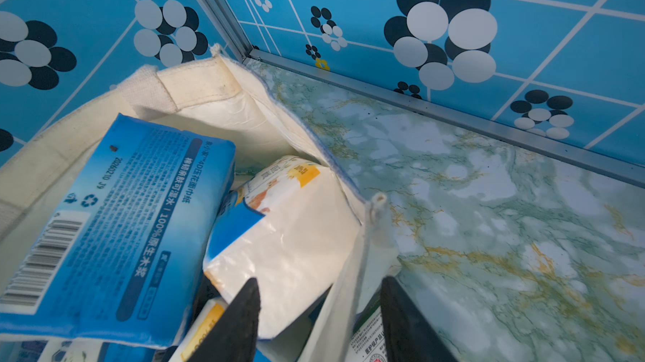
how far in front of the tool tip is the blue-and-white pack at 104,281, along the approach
26 millimeters
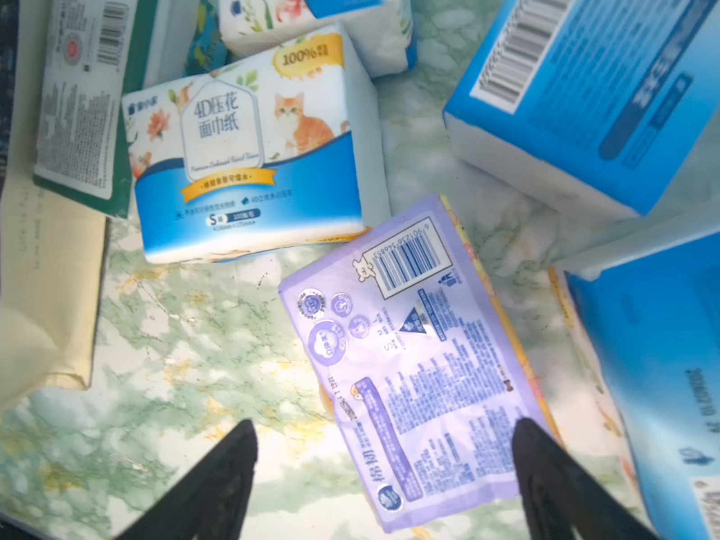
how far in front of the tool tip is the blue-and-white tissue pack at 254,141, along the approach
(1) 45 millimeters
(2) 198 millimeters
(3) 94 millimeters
3
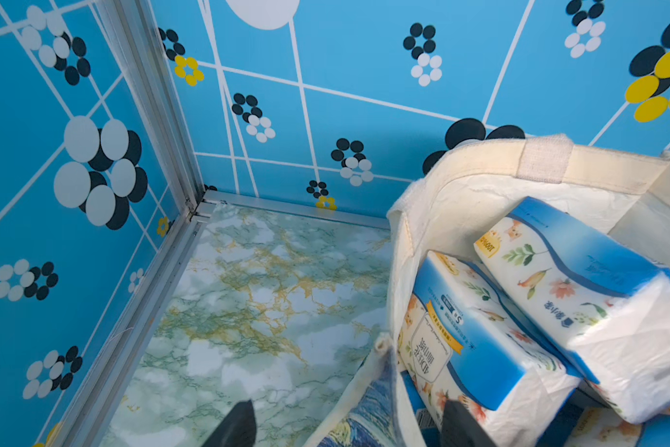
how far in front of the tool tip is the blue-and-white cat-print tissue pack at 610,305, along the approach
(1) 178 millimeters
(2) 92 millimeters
2
